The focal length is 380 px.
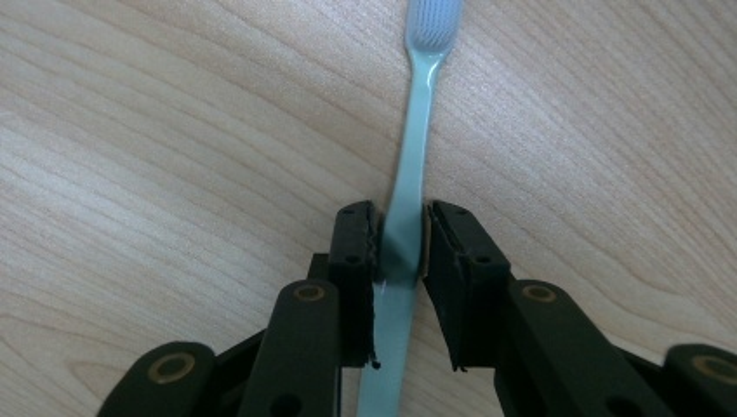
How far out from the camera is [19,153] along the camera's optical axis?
10.3 cm

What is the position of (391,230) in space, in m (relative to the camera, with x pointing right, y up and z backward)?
(0.006, -0.005, -0.089)

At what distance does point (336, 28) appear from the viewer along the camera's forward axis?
0.312 ft

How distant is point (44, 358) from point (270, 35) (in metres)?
0.122

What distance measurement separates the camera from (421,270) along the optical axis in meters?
0.095

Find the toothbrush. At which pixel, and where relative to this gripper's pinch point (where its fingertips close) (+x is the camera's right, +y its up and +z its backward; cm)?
(416,131), offset (0.4, 2.7, 1.3)

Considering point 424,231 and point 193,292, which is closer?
point 424,231

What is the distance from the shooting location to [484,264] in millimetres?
69

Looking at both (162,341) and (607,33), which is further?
(162,341)

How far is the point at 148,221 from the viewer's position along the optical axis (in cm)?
10.7

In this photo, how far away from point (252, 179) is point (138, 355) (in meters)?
0.069

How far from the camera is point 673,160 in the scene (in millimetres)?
103

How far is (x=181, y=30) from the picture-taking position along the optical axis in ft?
0.314

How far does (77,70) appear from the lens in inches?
3.86

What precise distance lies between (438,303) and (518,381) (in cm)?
2.5

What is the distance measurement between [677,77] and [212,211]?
12.9 cm

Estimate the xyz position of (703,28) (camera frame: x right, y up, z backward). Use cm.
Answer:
(8.4, 4.5, -9.5)

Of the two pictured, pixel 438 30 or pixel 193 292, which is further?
pixel 193 292
